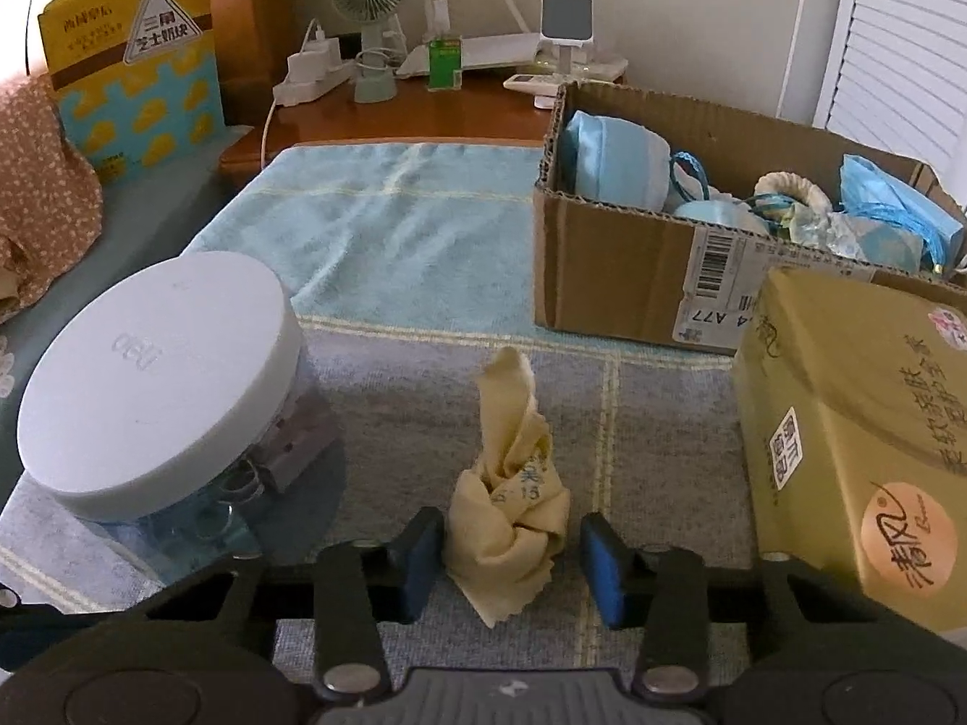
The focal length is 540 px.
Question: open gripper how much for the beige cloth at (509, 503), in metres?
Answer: Approx. 0.033 m.

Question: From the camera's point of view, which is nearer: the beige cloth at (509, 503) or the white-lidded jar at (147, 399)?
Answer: The white-lidded jar.

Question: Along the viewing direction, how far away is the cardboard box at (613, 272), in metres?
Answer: Approx. 0.198 m.

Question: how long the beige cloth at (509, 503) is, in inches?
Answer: Approx. 3.0 in.

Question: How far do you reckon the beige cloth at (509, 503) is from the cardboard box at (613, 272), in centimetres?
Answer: Approx. 9.9 cm.

